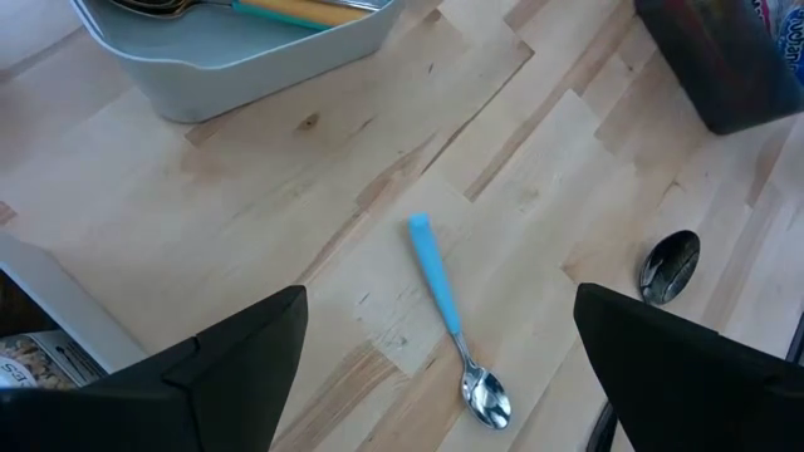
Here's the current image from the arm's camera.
Nudging the dark spoon at 671,263 so it sits further from the image's vertical centre line means moving it which way, right or left?
right
Which way does the blue-handled spoon at 484,396 slide in the picture if it's pulled away from the dark spoon at 671,263, left or right?
left
If the next step is grabbing the blue-handled spoon at 484,396, which way, left or right in the camera image, should the gripper head?
right
If pixels are streamed from the bottom row upward, does the dark spoon at 671,263 arrive after the blue-handled spoon at 484,396?
yes
